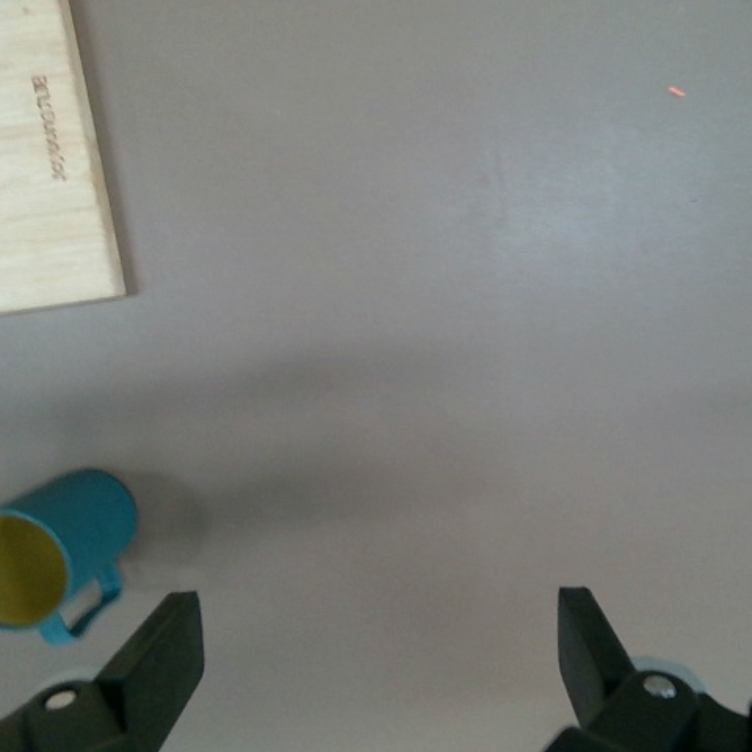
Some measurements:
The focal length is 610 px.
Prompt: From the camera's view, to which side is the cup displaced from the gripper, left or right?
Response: Left.

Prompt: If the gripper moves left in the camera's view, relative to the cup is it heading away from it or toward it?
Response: Toward it.

